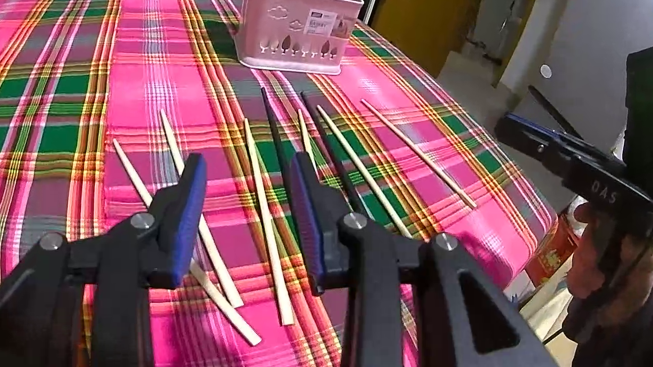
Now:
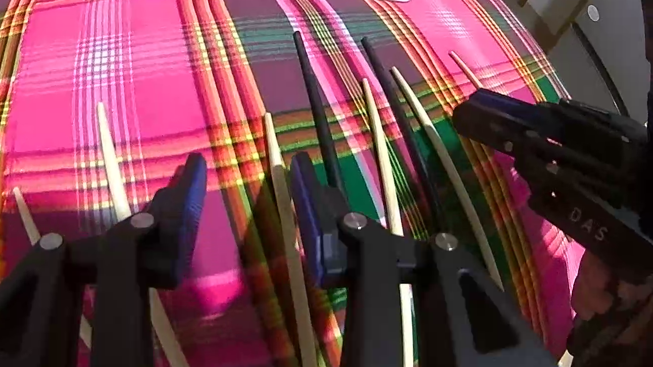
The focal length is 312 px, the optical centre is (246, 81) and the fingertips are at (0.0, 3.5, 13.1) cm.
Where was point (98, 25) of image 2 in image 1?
[155, 76]
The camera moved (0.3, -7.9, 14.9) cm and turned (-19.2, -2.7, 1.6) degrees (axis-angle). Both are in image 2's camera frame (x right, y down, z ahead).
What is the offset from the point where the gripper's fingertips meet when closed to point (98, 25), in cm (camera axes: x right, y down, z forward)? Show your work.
Same point in image 1: (155, 76)
Lens distortion: too large to triangulate
Depth by eye ~ 17.4 cm
Right of the camera ~ -9.1 cm
Down from the camera ~ -3.4 cm
Offset = (right, down, depth) - fingertips = (-9.1, -3.4, 17.4) - (0.0, 3.5, 13.1) = (-9.1, -6.9, 4.3) cm
Between the fingers? no
